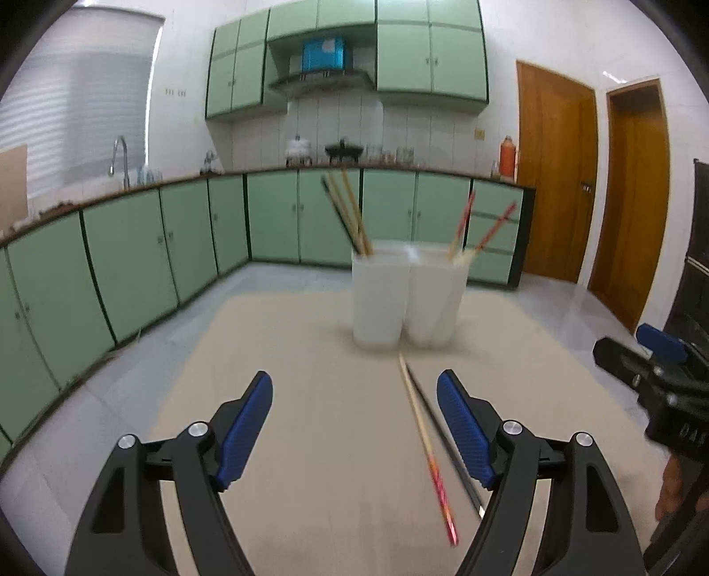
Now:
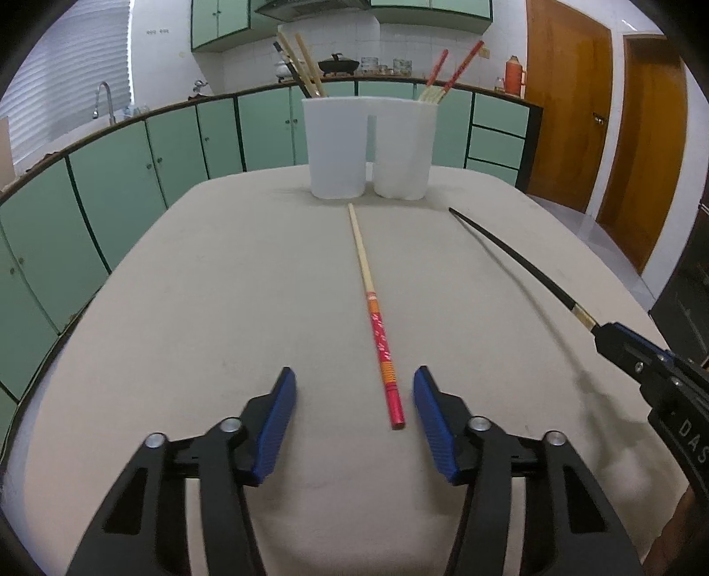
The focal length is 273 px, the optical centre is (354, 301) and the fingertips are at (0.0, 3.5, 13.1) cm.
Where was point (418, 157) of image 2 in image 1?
[448, 311]
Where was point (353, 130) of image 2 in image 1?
[396, 292]
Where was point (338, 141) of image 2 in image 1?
[383, 300]
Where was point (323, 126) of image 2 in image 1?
[371, 286]
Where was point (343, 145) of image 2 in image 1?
[386, 303]
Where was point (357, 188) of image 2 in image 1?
[394, 336]
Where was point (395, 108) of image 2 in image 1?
[433, 271]
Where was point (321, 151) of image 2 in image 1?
[367, 307]
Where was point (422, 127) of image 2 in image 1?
[454, 286]
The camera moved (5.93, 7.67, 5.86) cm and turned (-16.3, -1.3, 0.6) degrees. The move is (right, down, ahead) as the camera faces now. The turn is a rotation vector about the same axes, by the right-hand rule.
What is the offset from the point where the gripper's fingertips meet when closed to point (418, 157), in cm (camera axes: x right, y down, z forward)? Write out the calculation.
Same point in image 1: (448, 311)
Lens distortion: too large to triangulate
Depth by eye: about 26.8 cm
Right of the camera: about 7.2 cm
Down from the camera: about -16.1 cm
From the fingertips = (right, down, depth) - fingertips = (7.2, -16.1, 26.8) - (0.0, 3.5, 13.1) = (7.2, -19.6, 13.7) cm
Would closing now pinch that exact spot? no
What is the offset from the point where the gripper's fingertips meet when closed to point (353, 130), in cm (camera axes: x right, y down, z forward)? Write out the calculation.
Same point in image 1: (396, 292)
Lens distortion: too large to triangulate
Depth by eye: about 24.6 cm
Right of the camera: about -0.1 cm
Down from the camera: about -17.9 cm
From the fingertips = (right, down, depth) - fingertips = (-0.1, -17.9, 24.6) - (0.0, 3.5, 13.1) = (-0.1, -21.4, 11.5) cm
Would closing now pinch that exact spot? no
